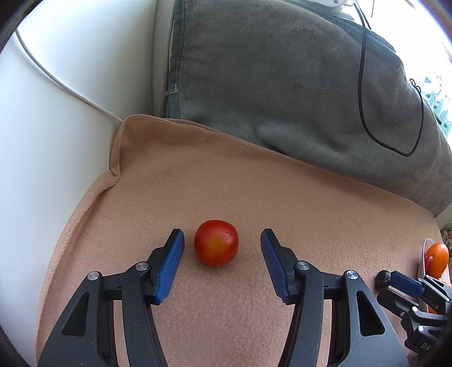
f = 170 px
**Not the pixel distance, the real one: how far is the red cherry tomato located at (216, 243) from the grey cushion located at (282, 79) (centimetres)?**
16.5 centimetres

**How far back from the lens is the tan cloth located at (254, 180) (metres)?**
0.175 metres

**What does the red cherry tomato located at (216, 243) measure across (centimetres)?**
2.9 centimetres

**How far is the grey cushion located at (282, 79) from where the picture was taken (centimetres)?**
14.5 centimetres

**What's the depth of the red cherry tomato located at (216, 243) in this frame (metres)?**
0.102 metres

